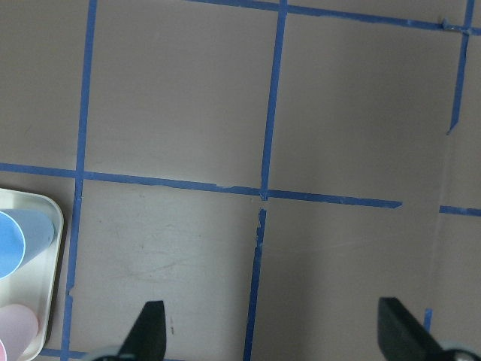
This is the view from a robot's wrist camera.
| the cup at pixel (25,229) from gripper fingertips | 32.7 cm |
